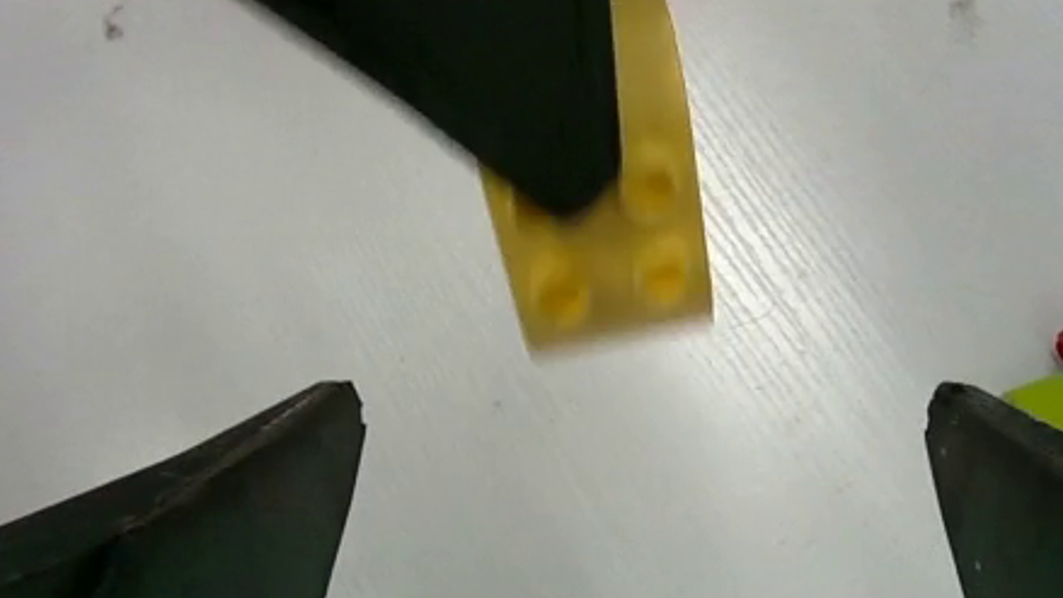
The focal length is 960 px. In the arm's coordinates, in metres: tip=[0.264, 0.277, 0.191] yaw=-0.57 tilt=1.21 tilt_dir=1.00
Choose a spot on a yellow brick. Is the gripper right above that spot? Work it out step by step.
Yellow brick: at (623, 267)
Where the gripper would land: (649, 521)
Error right in the picture ≈ -0.001 m
Error up in the picture ≈ 0.015 m
Picture right, in the arm's axes = (cos(yaw), sin(yaw)) = (cos(-0.57), sin(-0.57)) = (0.842, -0.540)
Picture up, in the arm's axes = (-sin(yaw), cos(yaw)) = (0.540, 0.842)
Move = error right × picture right + error up × picture up = -0.001 × (0.842, -0.540) + 0.015 × (0.540, 0.842) = (0.007, 0.013) m
New position = tip + move = (0.264, 0.277) + (0.007, 0.013) = (0.271, 0.290) m
Length of the move = √(0.007² + 0.013²) = 0.015 m
Lined up (within 0.02 m)? 0.015 < 0.02, so yes
